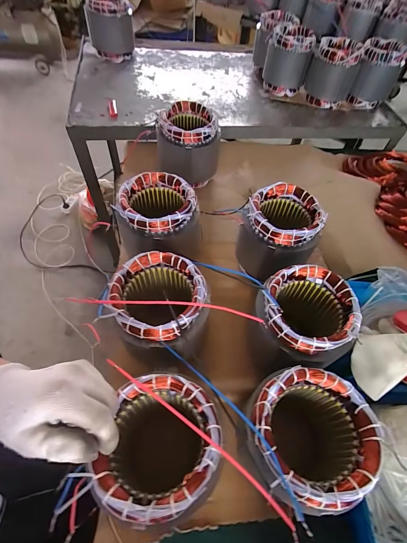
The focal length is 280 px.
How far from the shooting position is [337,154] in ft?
3.210

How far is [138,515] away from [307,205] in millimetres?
544

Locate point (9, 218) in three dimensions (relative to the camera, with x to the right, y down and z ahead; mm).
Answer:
(-1174, -314, 1757)

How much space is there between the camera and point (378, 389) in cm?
37.9

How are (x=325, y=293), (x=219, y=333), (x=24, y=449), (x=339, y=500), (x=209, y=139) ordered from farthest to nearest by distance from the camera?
(x=209, y=139)
(x=219, y=333)
(x=325, y=293)
(x=339, y=500)
(x=24, y=449)

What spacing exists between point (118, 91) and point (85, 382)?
1.065m

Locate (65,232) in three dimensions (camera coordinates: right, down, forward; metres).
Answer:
(-0.856, -0.233, 1.788)

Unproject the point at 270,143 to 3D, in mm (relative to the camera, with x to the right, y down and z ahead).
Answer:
(234, -436, 973)

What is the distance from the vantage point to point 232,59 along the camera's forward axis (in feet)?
4.261

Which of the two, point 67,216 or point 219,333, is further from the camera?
point 67,216

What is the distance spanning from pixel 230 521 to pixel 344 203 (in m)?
0.721

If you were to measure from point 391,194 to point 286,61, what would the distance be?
2.132ft

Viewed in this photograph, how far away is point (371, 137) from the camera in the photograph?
40.66 inches

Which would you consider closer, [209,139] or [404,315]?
[404,315]

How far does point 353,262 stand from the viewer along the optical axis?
71.7 centimetres

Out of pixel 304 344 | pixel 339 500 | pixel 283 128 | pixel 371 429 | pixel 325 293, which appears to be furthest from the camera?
pixel 283 128

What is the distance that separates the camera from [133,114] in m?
0.913

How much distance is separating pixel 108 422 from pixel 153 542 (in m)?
0.248

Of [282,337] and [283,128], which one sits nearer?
[282,337]

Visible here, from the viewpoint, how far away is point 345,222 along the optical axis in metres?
0.729

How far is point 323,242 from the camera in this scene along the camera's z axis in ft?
2.490

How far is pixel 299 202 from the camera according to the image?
22.19 inches

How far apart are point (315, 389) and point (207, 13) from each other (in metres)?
2.203
